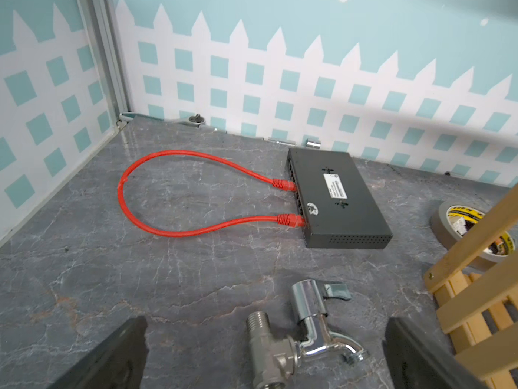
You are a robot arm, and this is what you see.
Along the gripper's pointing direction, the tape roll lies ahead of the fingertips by 0.243 meters.
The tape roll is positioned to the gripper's right.
